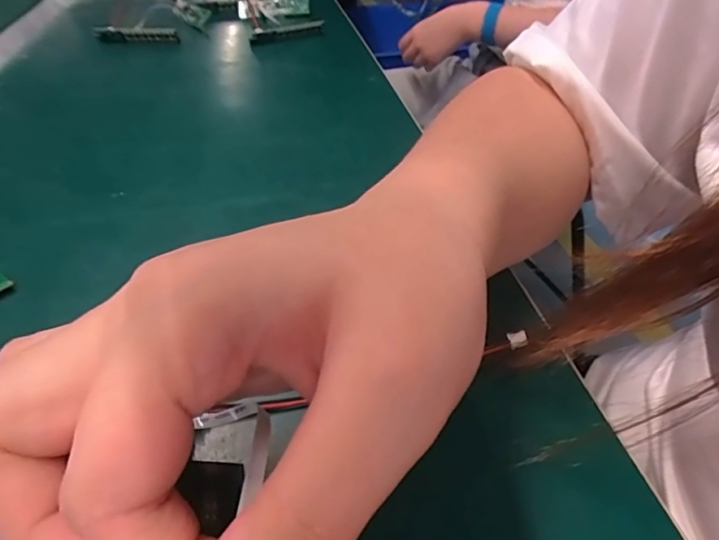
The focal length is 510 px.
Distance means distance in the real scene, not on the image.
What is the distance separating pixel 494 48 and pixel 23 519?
75.7cm

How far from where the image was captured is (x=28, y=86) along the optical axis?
43.5 centimetres

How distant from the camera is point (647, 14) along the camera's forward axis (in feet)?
0.72

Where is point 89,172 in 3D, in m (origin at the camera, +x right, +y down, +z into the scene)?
(-0.169, -0.061, 0.320)

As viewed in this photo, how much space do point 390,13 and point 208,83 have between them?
0.97 metres

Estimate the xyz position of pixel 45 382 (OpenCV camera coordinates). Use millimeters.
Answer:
(-62, 22, 101)

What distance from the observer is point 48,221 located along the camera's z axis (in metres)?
0.28

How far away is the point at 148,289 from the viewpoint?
0.308 ft

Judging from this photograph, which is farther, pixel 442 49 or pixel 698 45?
pixel 442 49

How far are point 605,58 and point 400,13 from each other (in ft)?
3.72

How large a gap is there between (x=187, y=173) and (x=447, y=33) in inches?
22.35

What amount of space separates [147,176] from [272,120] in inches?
4.17

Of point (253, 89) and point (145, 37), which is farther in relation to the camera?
point (145, 37)

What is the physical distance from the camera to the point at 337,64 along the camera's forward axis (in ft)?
1.63

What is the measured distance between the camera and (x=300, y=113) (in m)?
0.40

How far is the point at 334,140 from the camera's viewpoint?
364 millimetres

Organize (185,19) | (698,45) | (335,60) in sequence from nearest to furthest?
1. (698,45)
2. (335,60)
3. (185,19)

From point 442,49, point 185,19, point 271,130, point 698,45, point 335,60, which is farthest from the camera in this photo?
point 442,49

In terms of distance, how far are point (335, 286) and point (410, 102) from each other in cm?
84.5

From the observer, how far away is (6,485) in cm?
9.7

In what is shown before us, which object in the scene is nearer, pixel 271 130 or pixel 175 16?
pixel 271 130

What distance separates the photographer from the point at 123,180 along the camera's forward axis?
1.049 feet

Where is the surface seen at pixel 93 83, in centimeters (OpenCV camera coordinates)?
(-23.0, -16.2, 44.3)
